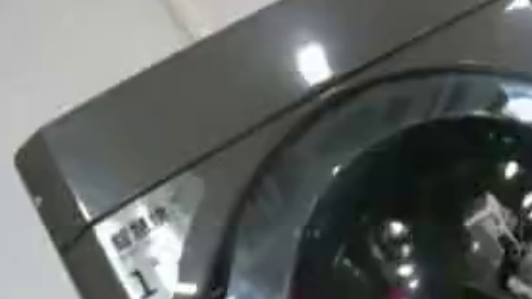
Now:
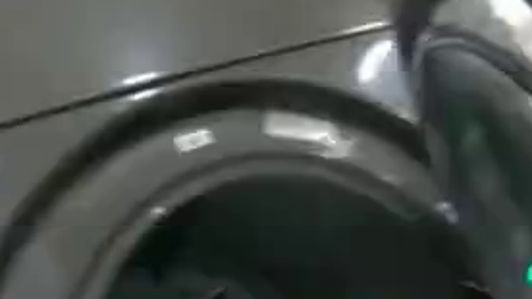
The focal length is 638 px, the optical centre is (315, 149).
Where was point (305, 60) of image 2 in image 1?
[446, 39]
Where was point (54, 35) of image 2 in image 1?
[231, 74]
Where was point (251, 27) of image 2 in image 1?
[386, 25]
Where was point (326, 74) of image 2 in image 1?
[459, 51]
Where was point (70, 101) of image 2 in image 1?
[251, 125]
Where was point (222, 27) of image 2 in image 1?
[361, 32]
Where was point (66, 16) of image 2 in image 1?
[237, 56]
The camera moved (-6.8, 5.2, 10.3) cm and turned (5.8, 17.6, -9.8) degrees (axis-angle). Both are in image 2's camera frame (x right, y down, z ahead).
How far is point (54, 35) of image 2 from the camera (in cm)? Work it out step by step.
Same point in image 1: (231, 74)
Lens distortion: small
Corrected for the turn = (231, 74) rotated by (-5.8, -17.6, 9.8) degrees = (29, 103)
Disparity in y = 103 - 35 = 68 px
Pixels from centre = 103 - 149 = -46 px
Depth = (focal length × move down - pixels from centre × move ahead) / disparity = (638 × 5.2 - (-46) × 10.3) / 68 = (3317.6 - (-473.8)) / 68 = 3791.4 / 68 = 55.8 cm
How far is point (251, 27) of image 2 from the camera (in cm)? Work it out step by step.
Same point in image 1: (386, 25)
Lens distortion: small
Corrected for the turn = (386, 25) rotated by (-5.8, -17.6, 9.8) degrees = (204, 87)
Disparity in y = 87 - 27 = 60 px
Pixels from centre = 87 - 149 = -62 px
Depth = (focal length × move down - pixels from centre × move ahead) / disparity = (638 × 5.2 - (-62) × 10.3) / 60 = (3317.6 - (-638.6)) / 60 = 3956.2 / 60 = 65.9 cm
